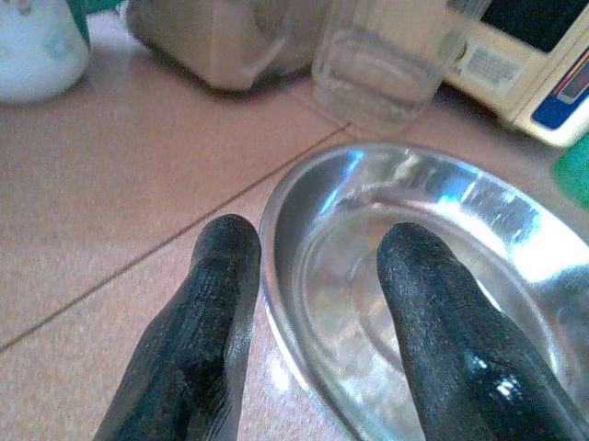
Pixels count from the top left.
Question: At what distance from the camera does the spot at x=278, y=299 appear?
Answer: The depth is 14.9 cm.

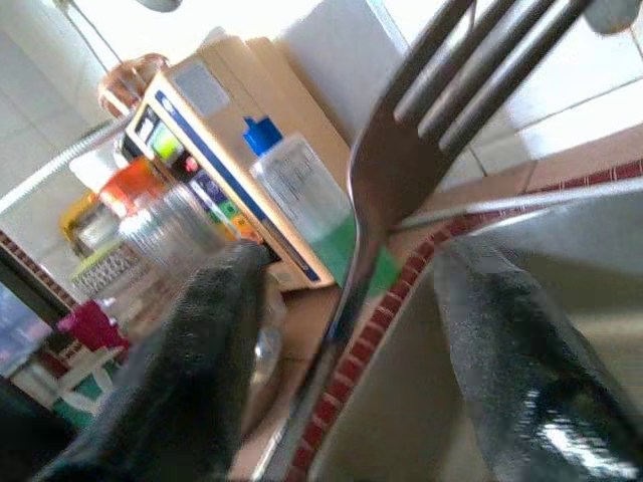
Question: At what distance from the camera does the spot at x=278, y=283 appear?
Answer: The depth is 49.2 cm.

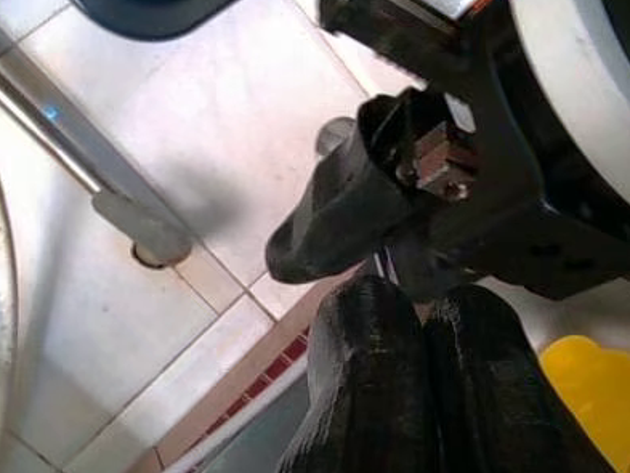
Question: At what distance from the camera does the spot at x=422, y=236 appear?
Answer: The depth is 15.5 cm.

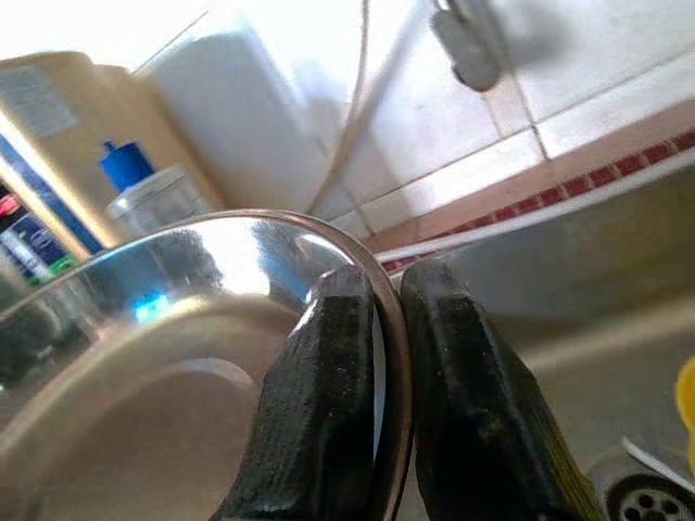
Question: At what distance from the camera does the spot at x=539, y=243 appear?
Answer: The depth is 35.1 cm.

